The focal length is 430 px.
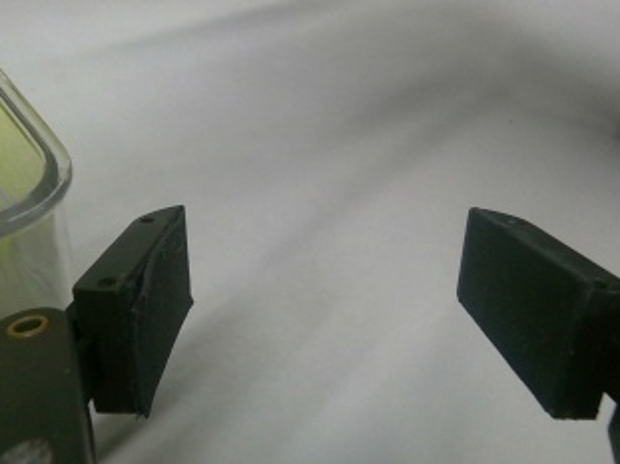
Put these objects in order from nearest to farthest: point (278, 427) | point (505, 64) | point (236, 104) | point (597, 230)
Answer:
1. point (278, 427)
2. point (236, 104)
3. point (597, 230)
4. point (505, 64)

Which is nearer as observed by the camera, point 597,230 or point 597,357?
point 597,357

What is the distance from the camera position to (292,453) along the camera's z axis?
0.121 m

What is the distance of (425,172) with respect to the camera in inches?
8.13

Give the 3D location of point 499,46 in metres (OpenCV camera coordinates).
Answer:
(0.128, -0.126, 0.302)

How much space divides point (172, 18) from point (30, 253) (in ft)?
0.473

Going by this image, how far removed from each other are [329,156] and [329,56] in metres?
0.075

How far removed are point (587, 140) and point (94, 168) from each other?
0.885 feet

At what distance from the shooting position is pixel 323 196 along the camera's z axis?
178mm

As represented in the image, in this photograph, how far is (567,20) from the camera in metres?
0.362

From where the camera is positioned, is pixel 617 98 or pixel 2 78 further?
pixel 617 98

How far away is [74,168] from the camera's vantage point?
148mm

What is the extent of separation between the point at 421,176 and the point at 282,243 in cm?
8.2

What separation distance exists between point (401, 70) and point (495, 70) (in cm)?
7.4

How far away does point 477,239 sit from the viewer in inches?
3.79

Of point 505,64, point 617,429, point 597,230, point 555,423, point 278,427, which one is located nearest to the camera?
point 617,429

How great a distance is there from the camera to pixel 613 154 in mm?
267

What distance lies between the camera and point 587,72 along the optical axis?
31.9cm

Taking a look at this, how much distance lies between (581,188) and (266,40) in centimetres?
18.4

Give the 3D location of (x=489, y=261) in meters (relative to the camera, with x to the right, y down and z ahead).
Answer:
(0.037, 0.006, 0.093)

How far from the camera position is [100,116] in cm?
16.5

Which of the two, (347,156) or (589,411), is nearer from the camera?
(589,411)

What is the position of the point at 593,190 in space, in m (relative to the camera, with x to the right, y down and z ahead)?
(0.150, -0.022, 0.240)
